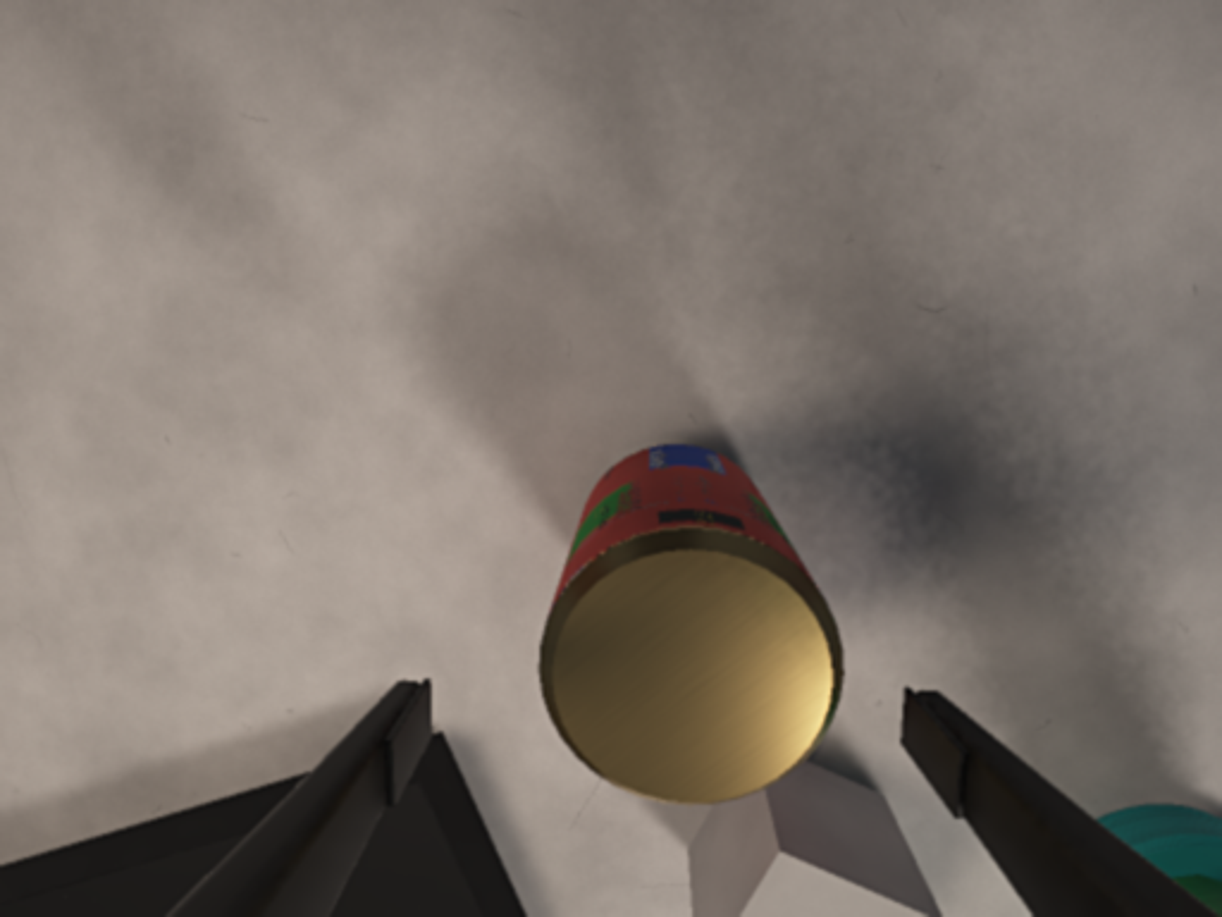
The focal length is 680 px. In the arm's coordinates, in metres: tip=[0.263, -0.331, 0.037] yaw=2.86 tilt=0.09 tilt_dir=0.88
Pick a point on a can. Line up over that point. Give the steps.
Can: pixel (688, 636)
Spot straight below the gripper: (664, 691)
Error right in the image ≈ 0.005 m
Error up in the image ≈ 0.014 m
Image right, in the arm's axes = (cos(yaw), sin(yaw)) = (cos(2.86), sin(2.86)) = (-0.961, 0.278)
Image up, in the arm's axes = (-sin(yaw), cos(yaw)) = (-0.278, -0.961)
Move = error right · image right + error up · image up = 0.005 · (-0.961, 0.278) + 0.014 · (-0.278, -0.961) = (-0.009, -0.012) m
Target = tip + move = (0.263, -0.331) + (-0.009, -0.012) = (0.254, -0.343) m
Length of the move = √((-0.009)² + (-0.012)²) = 0.015 m
Lined up already (within 0.02 m)? 0.015 < 0.02, so yes
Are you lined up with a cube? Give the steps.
Cube: pixel (805, 853)
Spot straight below the gripper: (664, 691)
Error right in the image ≈ 0.051 m
Error up in the image ≈ -0.089 m
Image right, in the arm's axes = (cos(yaw), sin(yaw)) = (cos(2.86), sin(2.86)) = (-0.961, 0.278)
Image up, in the arm's axes = (-sin(yaw), cos(yaw)) = (-0.278, -0.961)
Move = error right · image right + error up · image up = 0.051 · (-0.961, 0.278) + (-0.089) · (-0.278, -0.961) = (-0.024, 0.100) m
Target = tip + move = (0.263, -0.331) + (-0.024, 0.100) = (0.239, -0.231) m
Length of the move = √((-0.024)² + 0.100²) = 0.103 m
Lined up (within 0.02 m)? 0.103 ≥ 0.02, so no
